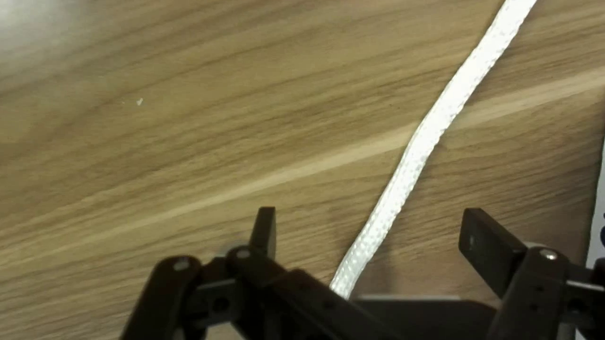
- Guess how far the point at [482, 262] is from the lens. Round it. Reply in plain English.
- 14 cm, roughly.
- Distance of the point at [563, 129] from the lens? Round it. Reply in plain English.
- 21 cm.
- Report the depth value at the point at [399, 198]. Round it. Reply in plain English.
- 21 cm from the camera.
- Camera distance of the point at [92, 255]? Round it. Reply in plain English.
- Somewhere near 21 cm.
- How far is the point at [369, 267] from me, looking through this camera? Round it. Reply in plain English.
- Estimated at 23 cm.
- The point at [277, 80]: less than 30 cm from camera? True or false?
- True.
- Distance of the point at [450, 66] from the lens? Round it. Reply in plain English.
- Close to 20 cm.
